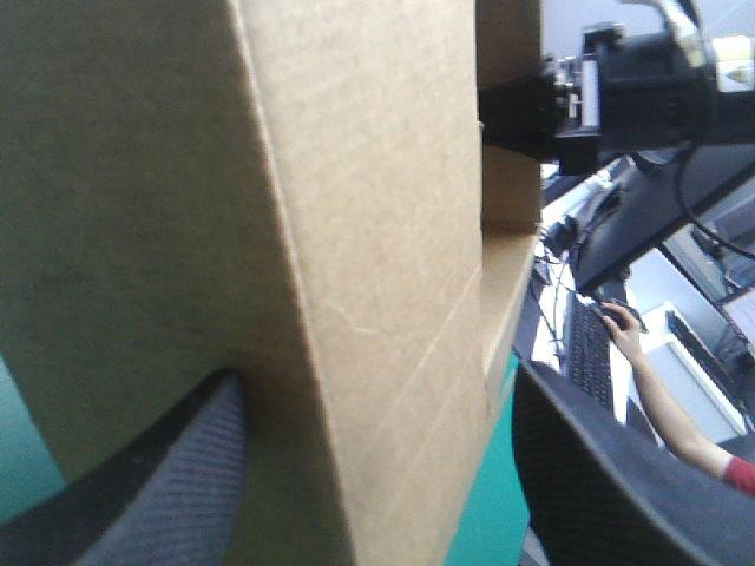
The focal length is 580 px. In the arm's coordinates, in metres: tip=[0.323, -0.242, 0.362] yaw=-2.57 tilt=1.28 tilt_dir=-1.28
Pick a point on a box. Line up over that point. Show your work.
Box: at (242, 179)
Spot straight below the gripper: (347, 427)
Error right in the picture ≈ -0.048 m
Error up in the picture ≈ 0.014 m
Picture right, in the arm's axes = (cos(yaw), sin(yaw)) = (cos(-2.57), sin(-2.57)) = (-0.841, -0.541)
Picture up, in the arm's axes = (-sin(yaw), cos(yaw)) = (0.541, -0.841)
Move = error right × picture right + error up × picture up = -0.048 × (-0.841, -0.541) + 0.014 × (0.541, -0.841) = (0.048, 0.014) m
Goal = tip + move = (0.323, -0.242) + (0.048, 0.014) = (0.371, -0.228) m
Length of the move = √(0.048² + 0.014²) = 0.050 m
Lined up before the move (within 0.02 m)? 0.050 ≥ 0.02, so no
